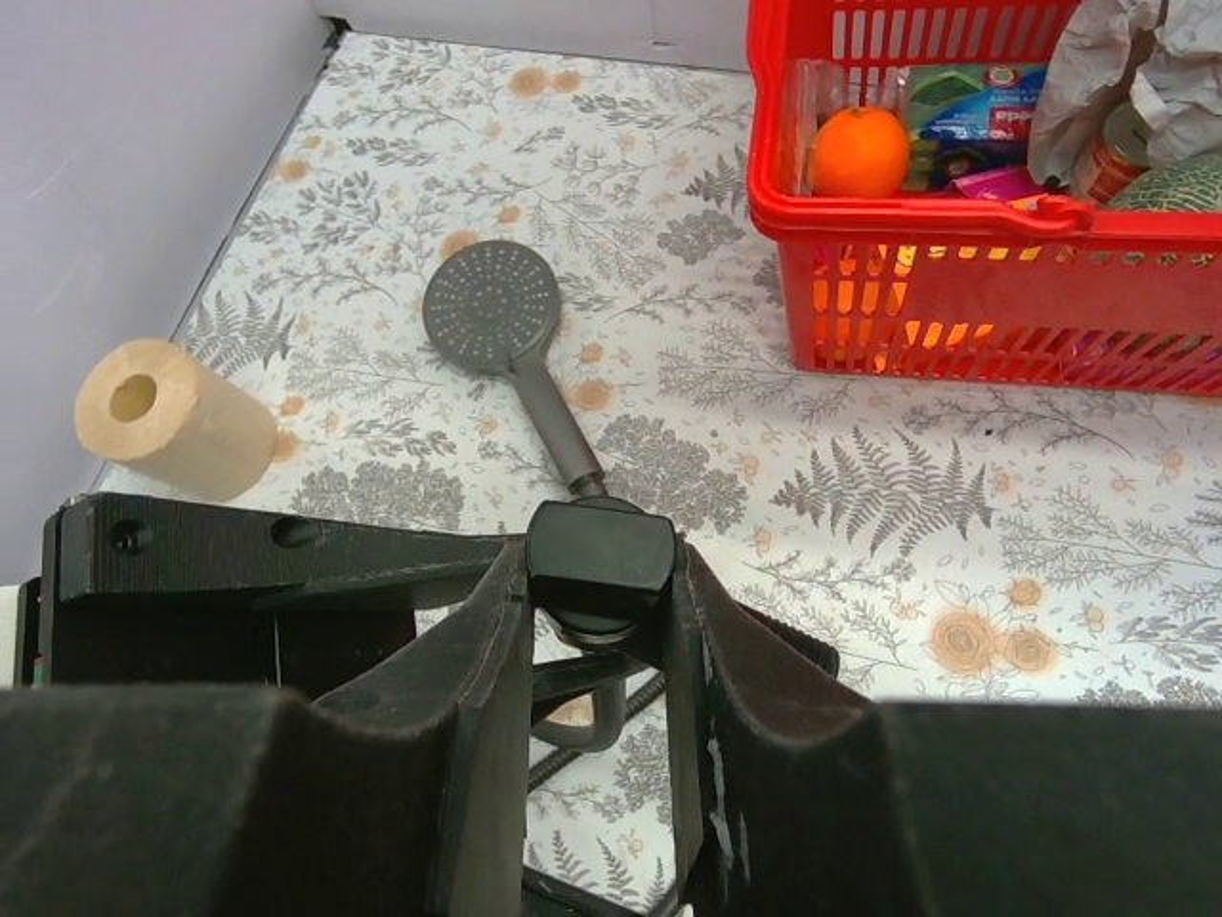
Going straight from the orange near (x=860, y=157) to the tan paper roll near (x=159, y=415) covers 55 cm.
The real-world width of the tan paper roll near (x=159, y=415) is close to 10 cm.
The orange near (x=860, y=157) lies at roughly 54 cm from the camera.
